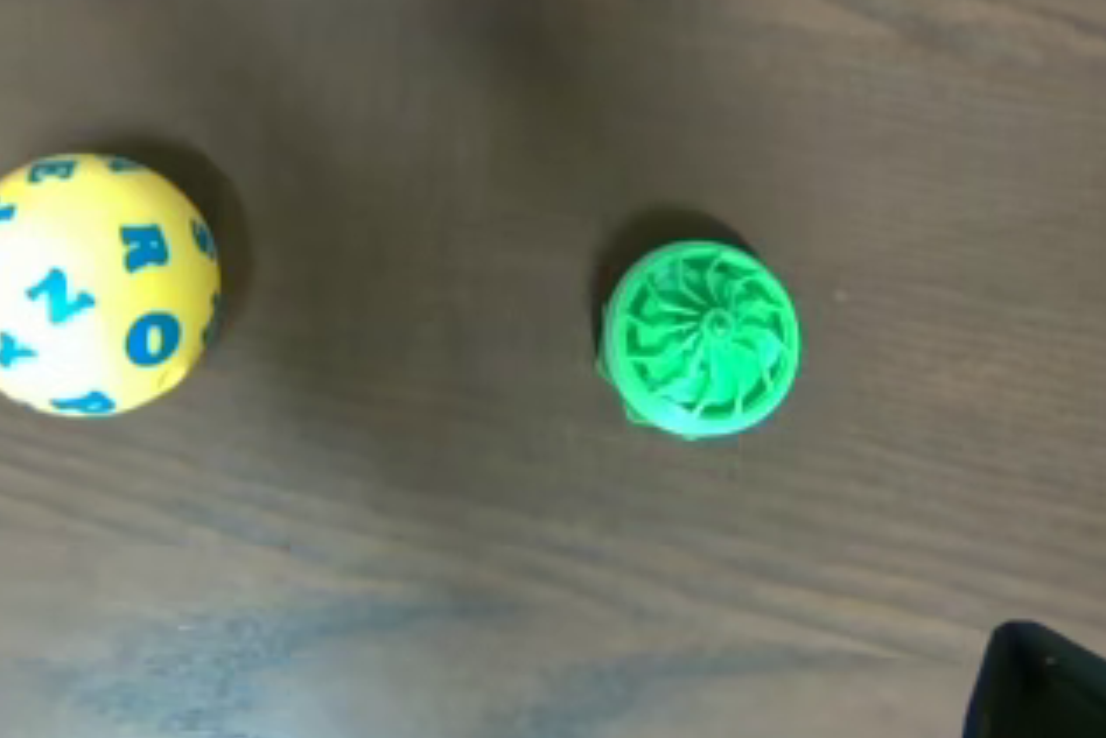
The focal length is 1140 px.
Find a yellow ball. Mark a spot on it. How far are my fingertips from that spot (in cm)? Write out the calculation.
Where the fingertips would meet: pixel (398, 684), depth ≈ 9.5 cm
Yellow ball: pixel (78, 274), depth ≈ 25.6 cm
Ahead = object depth - fingertip depth = 25.6 - 9.5 = 16.1 cm
Right of the fingertips ≈ -7.4 cm
Down from the fingertips ≈ -3.5 cm
Distance = sqrt(ahead^2 + right^2 + down^2) = sqrt(16.1^2 + (-7.4)^2 + (-3.5)^2) = 18.1 cm
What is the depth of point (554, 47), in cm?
34.1
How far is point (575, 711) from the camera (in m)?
0.30
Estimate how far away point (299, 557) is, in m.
0.31
